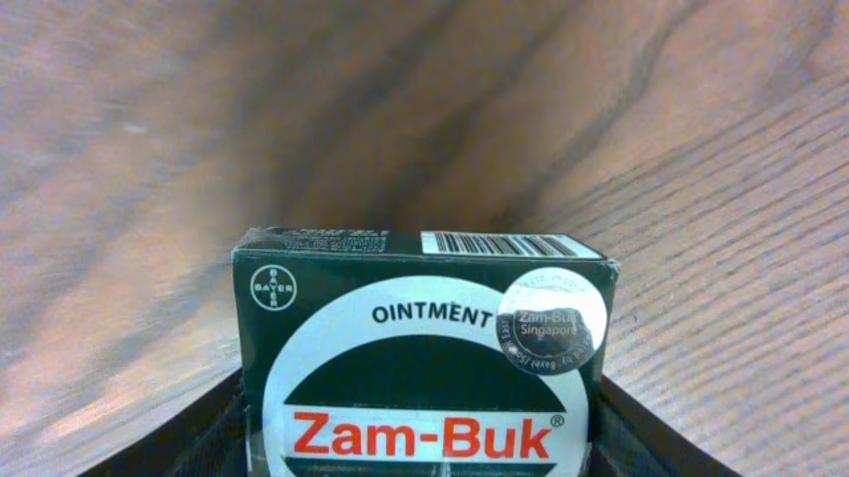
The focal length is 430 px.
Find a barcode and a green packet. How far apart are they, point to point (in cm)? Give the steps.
Barcode: pixel (441, 243), depth ≈ 7.8 cm
Green packet: pixel (422, 335), depth ≈ 7.2 cm
Difference across the image ≈ 1.6 cm
Depth difference = 7.8 - 7.2 = 0.6 cm
Straight-line distance = √(difference across the image² + depth difference²) = √(1.6² + 0.6²) = 1.7 cm
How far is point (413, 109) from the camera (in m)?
0.10
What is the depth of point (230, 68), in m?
0.10
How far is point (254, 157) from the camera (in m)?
0.10
